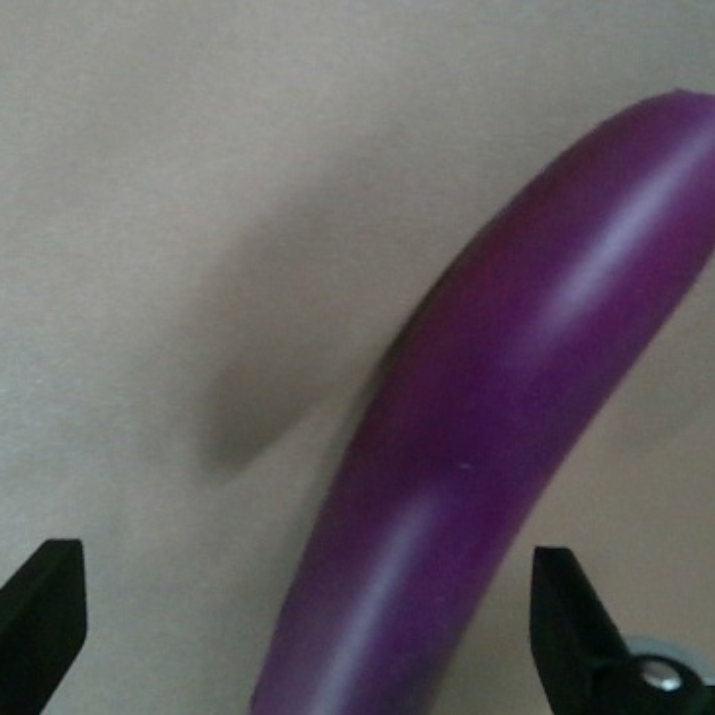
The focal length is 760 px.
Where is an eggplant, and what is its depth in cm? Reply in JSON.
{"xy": [543, 312], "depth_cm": 13.3}
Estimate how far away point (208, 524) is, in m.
0.176
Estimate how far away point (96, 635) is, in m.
0.182
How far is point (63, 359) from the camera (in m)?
0.167
